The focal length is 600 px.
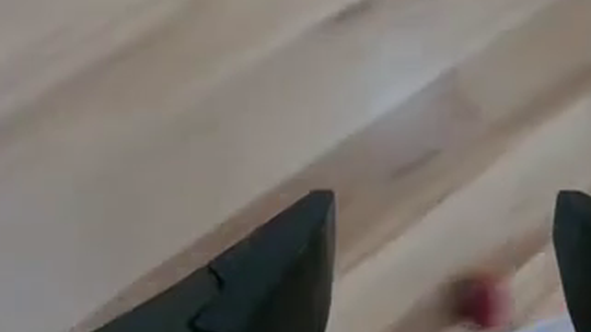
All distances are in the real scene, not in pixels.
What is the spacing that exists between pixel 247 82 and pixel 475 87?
3.68 inches

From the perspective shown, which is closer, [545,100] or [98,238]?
[98,238]

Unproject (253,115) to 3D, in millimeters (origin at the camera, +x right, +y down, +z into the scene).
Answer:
(-15, -19, 230)

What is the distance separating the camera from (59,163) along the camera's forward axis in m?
0.222

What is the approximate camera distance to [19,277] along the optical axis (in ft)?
0.728

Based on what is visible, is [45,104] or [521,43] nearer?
[45,104]

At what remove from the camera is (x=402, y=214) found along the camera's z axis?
0.238 meters

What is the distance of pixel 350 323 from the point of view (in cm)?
23.6

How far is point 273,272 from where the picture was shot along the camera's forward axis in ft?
0.246

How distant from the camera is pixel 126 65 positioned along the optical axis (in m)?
0.224

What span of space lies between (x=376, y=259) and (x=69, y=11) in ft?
0.472

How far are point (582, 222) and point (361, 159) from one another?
0.494 ft

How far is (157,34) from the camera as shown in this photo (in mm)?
225

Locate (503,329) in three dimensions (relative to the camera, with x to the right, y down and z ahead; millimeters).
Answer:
(87, 69, 245)

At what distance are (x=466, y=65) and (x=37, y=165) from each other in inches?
6.45

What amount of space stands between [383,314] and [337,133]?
7.3cm

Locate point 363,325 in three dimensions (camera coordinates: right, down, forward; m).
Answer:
(0.027, 0.062, 0.237)

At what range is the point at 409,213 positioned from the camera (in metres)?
0.238

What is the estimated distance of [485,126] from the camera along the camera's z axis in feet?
0.793

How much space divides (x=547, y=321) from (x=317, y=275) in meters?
0.195

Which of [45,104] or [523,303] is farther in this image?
[523,303]
